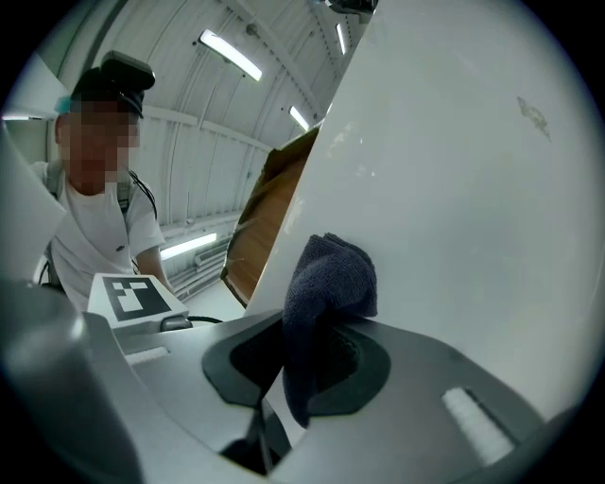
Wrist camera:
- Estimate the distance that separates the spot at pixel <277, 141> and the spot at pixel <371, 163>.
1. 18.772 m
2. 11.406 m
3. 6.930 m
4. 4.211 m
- 4
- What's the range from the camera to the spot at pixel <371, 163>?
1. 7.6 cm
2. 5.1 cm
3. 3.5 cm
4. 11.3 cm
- 4
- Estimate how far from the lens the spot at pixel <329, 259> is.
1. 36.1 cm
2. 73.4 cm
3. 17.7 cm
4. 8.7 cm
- 4
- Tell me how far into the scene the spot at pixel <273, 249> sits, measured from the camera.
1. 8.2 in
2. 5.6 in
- 2
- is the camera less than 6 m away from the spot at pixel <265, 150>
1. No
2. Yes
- 2
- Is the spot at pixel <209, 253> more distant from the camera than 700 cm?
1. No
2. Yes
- 1
